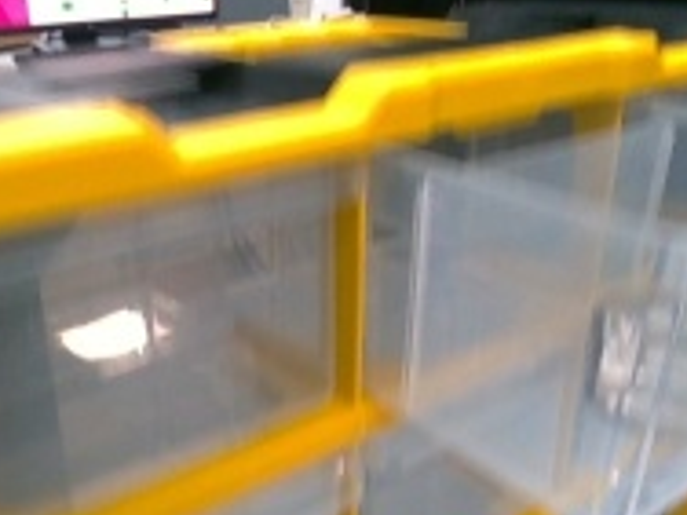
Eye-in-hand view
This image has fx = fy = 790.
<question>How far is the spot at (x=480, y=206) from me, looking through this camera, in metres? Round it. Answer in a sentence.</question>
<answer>From where the picture was taken, the spot at (x=480, y=206) is about 0.20 metres away.</answer>
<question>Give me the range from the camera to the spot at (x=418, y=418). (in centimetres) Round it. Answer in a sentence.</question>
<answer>The camera sees the spot at (x=418, y=418) at a depth of 23 centimetres.</answer>
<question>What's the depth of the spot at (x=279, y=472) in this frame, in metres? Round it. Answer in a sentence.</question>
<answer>The camera is separated from the spot at (x=279, y=472) by 0.23 metres.</answer>
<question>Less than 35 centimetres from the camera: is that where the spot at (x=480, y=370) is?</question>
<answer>Yes.</answer>
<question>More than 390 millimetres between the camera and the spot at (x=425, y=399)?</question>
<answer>No.</answer>
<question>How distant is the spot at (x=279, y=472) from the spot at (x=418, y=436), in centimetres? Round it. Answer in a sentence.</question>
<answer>A straight line from the spot at (x=418, y=436) to the spot at (x=279, y=472) would be 6 centimetres long.</answer>
